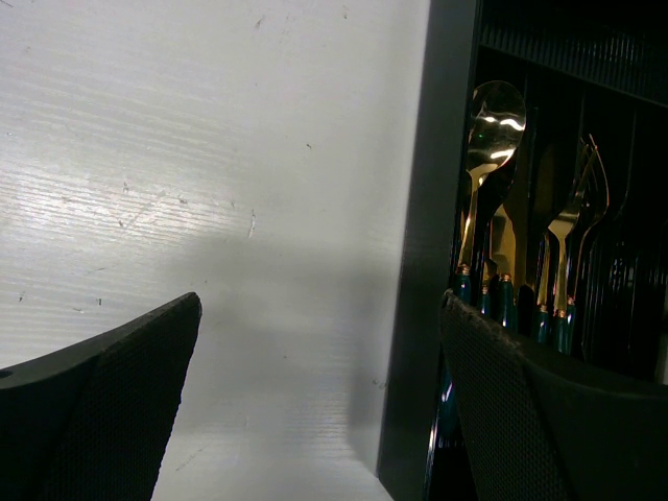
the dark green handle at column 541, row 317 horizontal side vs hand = Right.
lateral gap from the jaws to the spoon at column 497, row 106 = Right 8.7 centimeters.
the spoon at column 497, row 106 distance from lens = 20.4 centimeters.
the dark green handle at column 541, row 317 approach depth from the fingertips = 5.1 centimeters.
